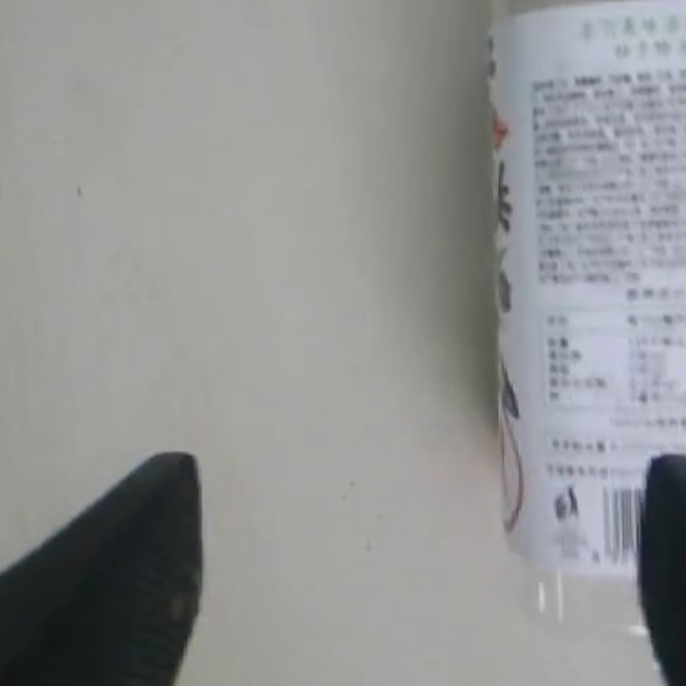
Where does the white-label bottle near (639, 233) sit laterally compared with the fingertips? right: 45 millimeters
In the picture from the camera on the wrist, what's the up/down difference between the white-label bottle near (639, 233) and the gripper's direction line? up: 16 millimeters
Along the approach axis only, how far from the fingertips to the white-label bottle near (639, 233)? roughly 73 millimeters
